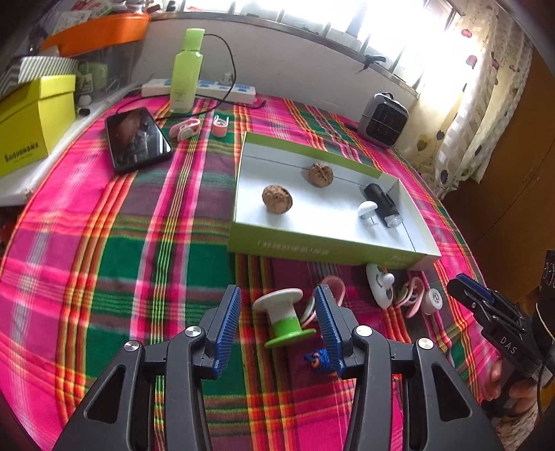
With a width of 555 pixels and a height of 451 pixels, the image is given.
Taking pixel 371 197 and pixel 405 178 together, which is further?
pixel 405 178

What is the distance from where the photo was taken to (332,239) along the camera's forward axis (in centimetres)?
15.8

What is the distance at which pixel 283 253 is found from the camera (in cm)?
16.9

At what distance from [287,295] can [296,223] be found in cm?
9.4

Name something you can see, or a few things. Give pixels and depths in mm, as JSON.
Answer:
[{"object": "green-and-white spool", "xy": [283, 320], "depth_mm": 125}, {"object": "blue toy", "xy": [317, 359], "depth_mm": 122}]

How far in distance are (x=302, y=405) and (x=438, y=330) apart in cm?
18.4

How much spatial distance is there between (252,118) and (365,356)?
37.1cm

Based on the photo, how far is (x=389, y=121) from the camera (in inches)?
16.62

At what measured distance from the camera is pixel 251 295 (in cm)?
15.2

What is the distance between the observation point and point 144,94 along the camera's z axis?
314mm

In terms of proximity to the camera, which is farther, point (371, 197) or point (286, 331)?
point (371, 197)

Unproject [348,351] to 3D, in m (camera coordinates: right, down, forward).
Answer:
(0.026, 0.043, 0.067)

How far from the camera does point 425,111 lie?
55.5 centimetres

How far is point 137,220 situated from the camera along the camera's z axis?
157mm

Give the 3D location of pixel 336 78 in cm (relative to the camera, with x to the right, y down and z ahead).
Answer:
(18.7, -49.6, 52.3)

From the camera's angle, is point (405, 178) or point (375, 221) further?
point (405, 178)

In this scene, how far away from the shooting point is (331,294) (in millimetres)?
105

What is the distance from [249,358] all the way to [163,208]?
144mm
